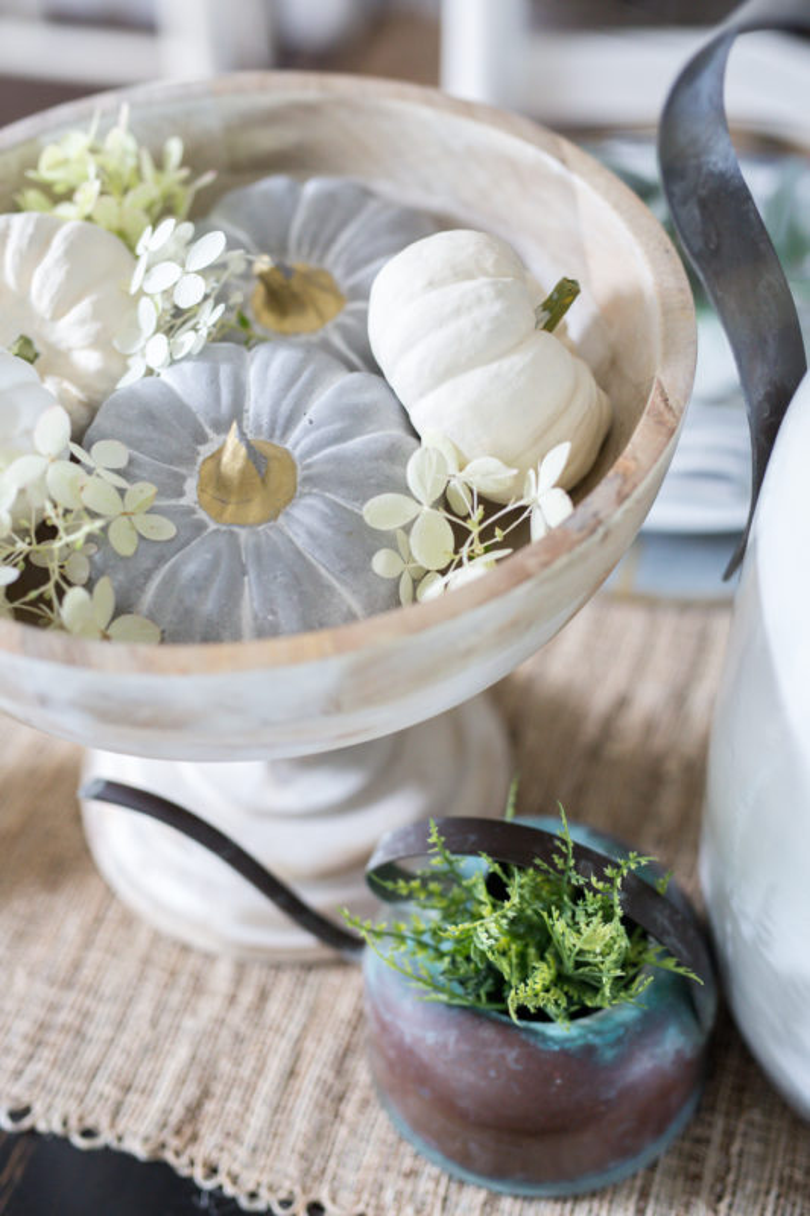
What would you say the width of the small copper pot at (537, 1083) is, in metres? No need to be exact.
It's about 0.10 m across.
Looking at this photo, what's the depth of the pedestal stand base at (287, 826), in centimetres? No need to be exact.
67 cm, roughly.
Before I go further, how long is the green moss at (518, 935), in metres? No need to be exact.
Around 0.10 m, longest side.
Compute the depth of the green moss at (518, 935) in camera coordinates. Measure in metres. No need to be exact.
Roughly 0.55 m from the viewpoint.
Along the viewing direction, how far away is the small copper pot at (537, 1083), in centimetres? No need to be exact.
Around 55 cm.
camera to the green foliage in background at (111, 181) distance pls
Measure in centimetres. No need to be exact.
The green foliage in background at (111, 181) sits about 61 cm away.
